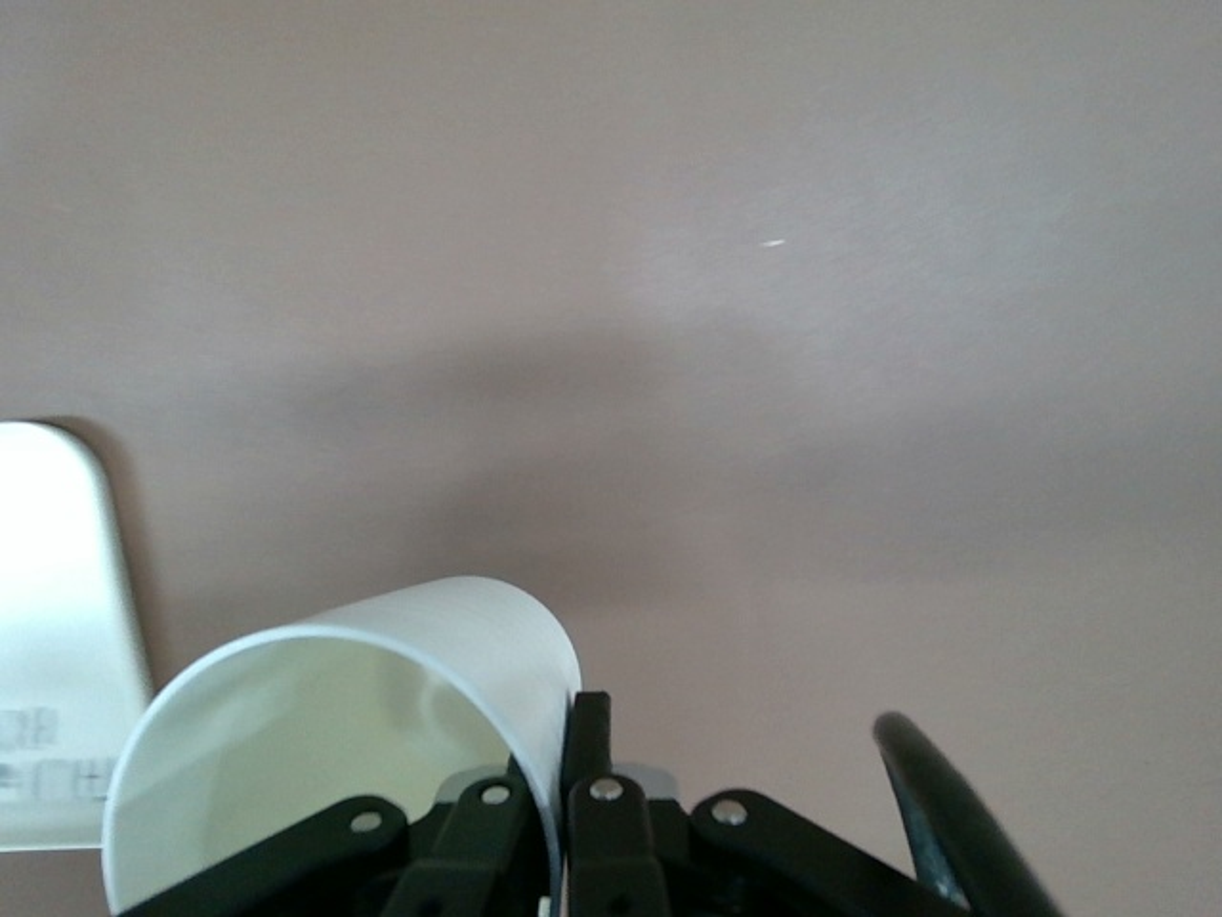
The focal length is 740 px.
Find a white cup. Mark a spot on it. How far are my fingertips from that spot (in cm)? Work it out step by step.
Where the fingertips would meet: pixel (566, 730), depth ≈ 16.4 cm
White cup: pixel (384, 696), depth ≈ 19.5 cm
Ahead = object depth − fingertip depth = 19.5 − 16.4 = 3.1 cm
Right of the fingertips ≈ -5.0 cm
Down from the fingertips ≈ 0.2 cm
Straight-line distance = √(ahead² + right² + down²) = √(3.1² + (-5.0)² + 0.2²) = 5.9 cm
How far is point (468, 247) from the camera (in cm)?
32.0
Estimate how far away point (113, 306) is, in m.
0.338
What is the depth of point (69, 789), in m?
0.382
